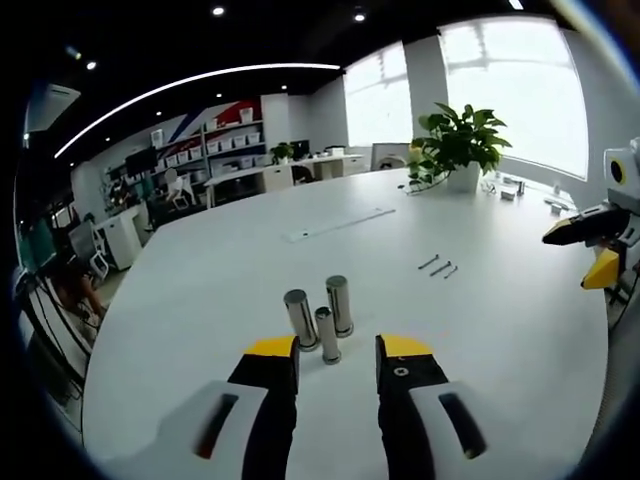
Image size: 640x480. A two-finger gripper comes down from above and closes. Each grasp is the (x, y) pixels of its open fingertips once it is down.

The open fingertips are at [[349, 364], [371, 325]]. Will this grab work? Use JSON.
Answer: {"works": false, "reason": "misses"}

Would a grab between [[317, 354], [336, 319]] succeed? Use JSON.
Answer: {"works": true}

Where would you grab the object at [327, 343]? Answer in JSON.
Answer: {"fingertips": [[317, 351], [337, 322]]}

